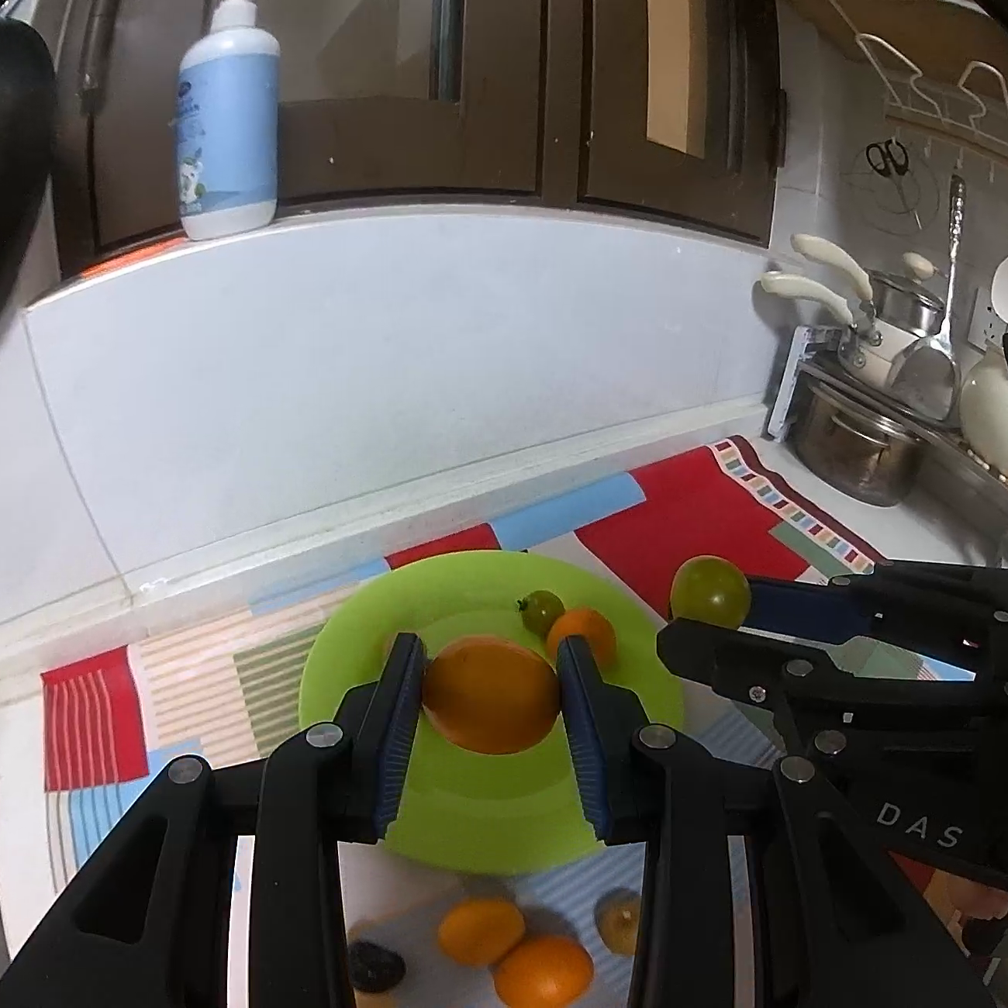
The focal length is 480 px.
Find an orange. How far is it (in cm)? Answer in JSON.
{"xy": [488, 695], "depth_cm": 10.5}
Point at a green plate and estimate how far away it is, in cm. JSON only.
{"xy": [471, 809], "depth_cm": 20.6}
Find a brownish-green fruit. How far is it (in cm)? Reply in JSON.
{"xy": [709, 586], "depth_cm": 12.9}
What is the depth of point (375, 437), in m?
0.307
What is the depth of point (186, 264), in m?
0.182
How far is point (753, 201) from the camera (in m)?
0.435
